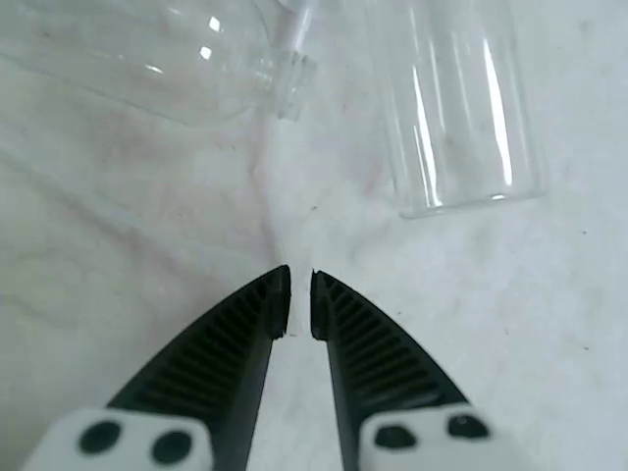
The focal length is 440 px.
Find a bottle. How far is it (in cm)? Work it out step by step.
Location: (194, 63)
Endpoints: (19, 62), (312, 62)
Size in pixels = 312 - 19 = 293 px
Actual size: about 10.3 cm
Distance from the camera = focal length * actual size / size in pixels = 440 * 10.3 / 293 = 15.5 cm
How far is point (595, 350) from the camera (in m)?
0.168
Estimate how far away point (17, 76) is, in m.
0.155
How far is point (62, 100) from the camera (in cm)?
15.5
